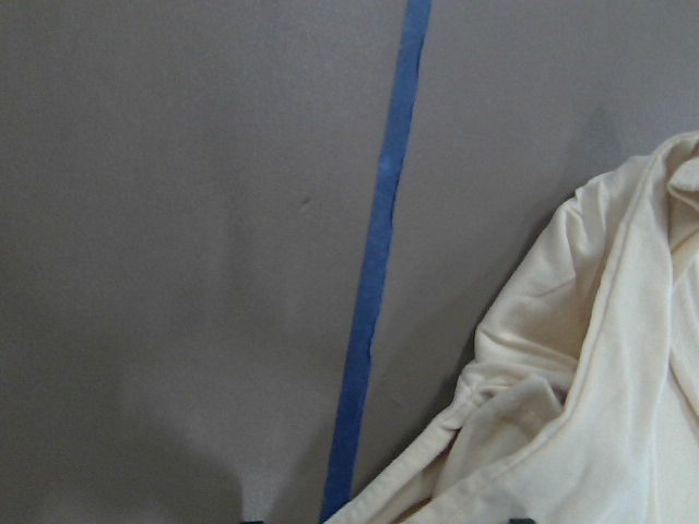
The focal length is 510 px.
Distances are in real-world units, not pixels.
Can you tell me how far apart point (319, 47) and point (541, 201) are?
4.22 inches

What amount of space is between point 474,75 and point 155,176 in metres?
0.118

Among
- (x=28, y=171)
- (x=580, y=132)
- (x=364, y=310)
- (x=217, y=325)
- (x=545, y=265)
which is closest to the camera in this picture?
(x=28, y=171)

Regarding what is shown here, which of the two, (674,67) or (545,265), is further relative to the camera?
(674,67)

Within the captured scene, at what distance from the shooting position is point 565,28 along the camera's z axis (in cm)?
20.7

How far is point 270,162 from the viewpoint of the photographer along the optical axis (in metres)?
0.150

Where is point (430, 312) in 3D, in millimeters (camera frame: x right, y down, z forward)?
(29, 17, 181)

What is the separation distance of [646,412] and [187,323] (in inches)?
5.66

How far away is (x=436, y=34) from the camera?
0.176 m

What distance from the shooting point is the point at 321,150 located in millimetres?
158

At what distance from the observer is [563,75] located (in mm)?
208

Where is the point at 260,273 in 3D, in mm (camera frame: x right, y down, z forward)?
(-26, 2, 150)

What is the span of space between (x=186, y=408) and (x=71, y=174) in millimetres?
68

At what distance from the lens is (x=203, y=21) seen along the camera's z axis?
0.457 ft

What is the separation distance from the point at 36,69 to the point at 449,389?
159mm

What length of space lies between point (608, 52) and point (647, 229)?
0.281 ft

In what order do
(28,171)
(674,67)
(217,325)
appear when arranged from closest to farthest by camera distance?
(28,171) < (217,325) < (674,67)

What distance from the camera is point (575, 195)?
0.210 metres

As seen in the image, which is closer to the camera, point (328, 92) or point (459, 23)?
point (328, 92)

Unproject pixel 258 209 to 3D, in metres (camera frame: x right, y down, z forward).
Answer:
(-0.027, -0.016, 0.149)

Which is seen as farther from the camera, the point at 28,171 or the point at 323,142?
the point at 323,142

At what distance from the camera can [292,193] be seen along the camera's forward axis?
15.4 cm

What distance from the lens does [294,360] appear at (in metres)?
0.156
